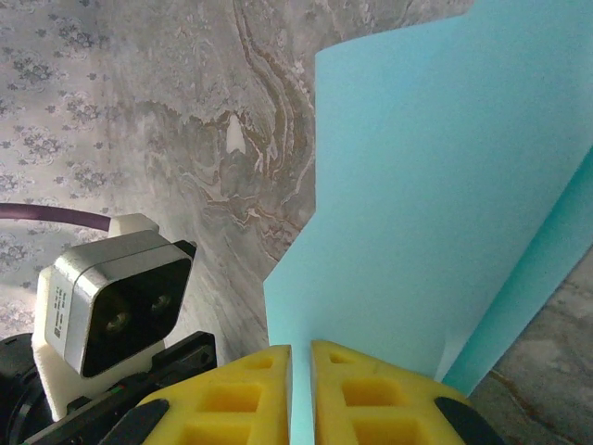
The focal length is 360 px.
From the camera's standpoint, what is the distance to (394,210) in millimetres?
78

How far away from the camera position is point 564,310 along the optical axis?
2.38 inches

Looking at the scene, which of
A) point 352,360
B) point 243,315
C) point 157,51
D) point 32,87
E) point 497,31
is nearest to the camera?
point 497,31

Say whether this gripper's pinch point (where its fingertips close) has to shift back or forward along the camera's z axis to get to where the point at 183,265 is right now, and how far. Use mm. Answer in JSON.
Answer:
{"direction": "forward", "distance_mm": 44}

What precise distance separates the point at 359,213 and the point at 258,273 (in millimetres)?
83

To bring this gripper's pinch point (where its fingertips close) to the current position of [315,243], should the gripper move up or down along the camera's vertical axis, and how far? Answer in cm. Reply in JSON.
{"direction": "up", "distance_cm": 2.9}

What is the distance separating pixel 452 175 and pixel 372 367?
1.65 inches

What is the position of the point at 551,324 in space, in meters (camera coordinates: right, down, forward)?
(0.044, 0.018, 0.062)

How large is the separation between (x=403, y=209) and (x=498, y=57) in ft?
0.103

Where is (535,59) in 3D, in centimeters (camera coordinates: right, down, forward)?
(3.6, -2.4, 5.4)

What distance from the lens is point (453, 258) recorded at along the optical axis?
67mm

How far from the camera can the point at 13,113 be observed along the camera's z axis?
0.557m

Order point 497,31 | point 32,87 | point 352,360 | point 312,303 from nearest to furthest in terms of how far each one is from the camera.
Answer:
point 497,31 → point 352,360 → point 312,303 → point 32,87

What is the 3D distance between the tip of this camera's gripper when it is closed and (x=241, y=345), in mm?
103

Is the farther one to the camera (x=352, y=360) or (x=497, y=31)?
(x=352, y=360)

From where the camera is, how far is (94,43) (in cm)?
60.2

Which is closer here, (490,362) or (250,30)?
(490,362)

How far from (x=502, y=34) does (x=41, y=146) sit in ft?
2.290

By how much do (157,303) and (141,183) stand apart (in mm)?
281

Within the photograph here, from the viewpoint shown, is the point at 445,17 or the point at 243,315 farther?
the point at 243,315

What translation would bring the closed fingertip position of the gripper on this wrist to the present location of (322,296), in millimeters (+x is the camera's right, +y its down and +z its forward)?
(6, -15, 8)

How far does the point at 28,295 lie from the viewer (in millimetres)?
601

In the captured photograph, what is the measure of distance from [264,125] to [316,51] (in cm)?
4.0

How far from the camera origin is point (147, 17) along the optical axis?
0.936ft

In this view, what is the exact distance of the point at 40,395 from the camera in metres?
0.163

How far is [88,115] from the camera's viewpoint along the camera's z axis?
61.2 cm

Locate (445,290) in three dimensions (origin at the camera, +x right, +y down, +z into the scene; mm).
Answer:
(28, 13, 69)
